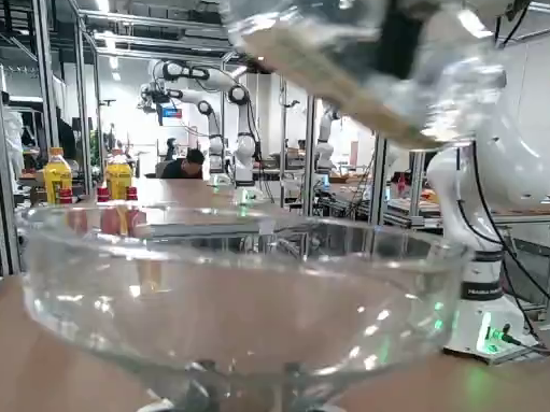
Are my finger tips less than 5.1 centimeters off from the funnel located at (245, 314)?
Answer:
no
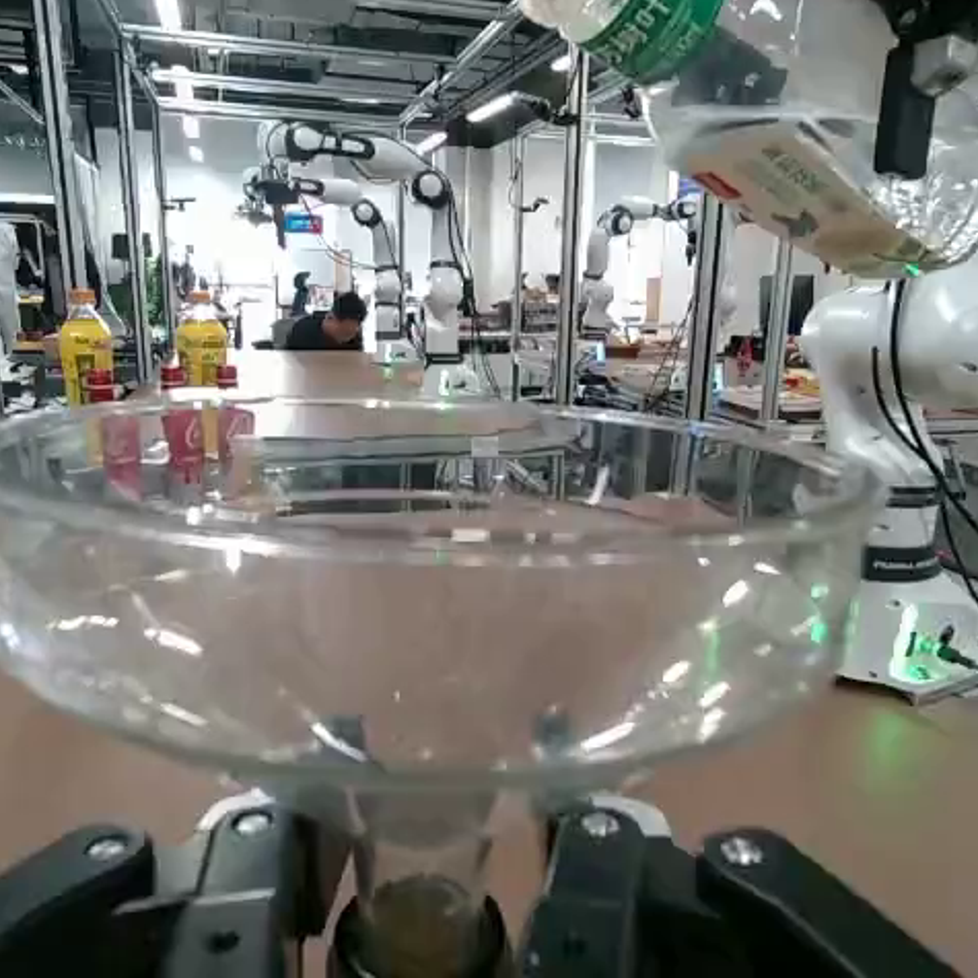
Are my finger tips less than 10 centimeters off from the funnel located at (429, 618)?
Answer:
yes
